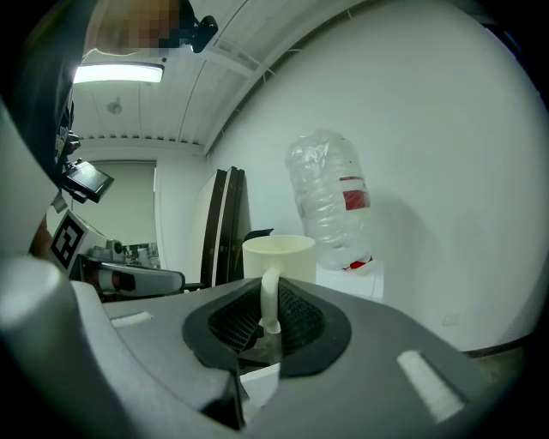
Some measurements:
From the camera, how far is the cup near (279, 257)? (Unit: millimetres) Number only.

113

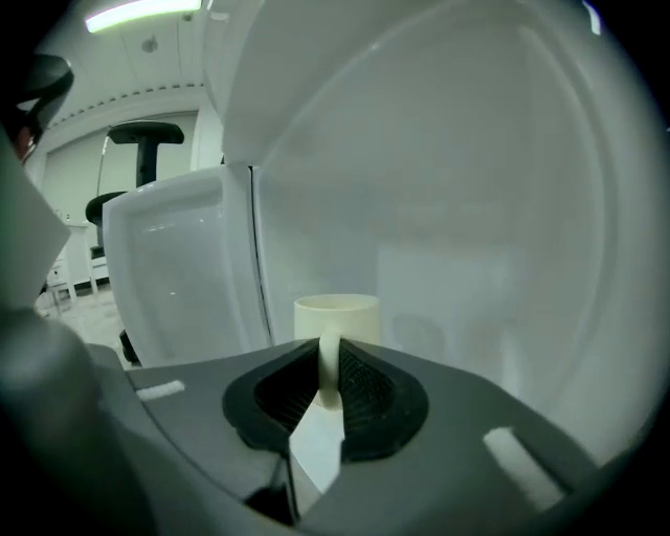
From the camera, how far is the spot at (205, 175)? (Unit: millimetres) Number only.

173

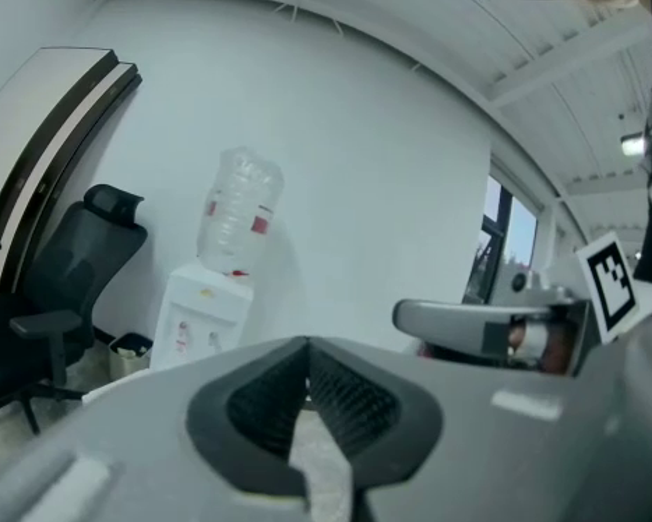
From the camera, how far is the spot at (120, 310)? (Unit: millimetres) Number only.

885

